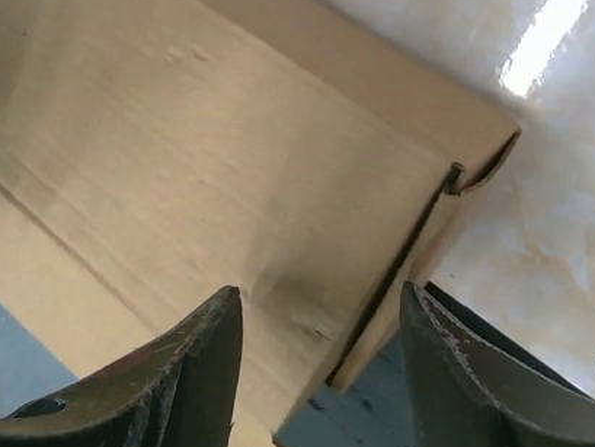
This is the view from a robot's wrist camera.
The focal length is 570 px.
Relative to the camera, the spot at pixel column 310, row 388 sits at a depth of sixteen centimetres.
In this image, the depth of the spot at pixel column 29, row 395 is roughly thirty-seven centimetres.
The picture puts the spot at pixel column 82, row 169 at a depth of eighteen centimetres.
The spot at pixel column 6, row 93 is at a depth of nineteen centimetres.
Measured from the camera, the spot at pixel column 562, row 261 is eighteen centimetres away.
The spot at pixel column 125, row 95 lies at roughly seventeen centimetres from the camera.
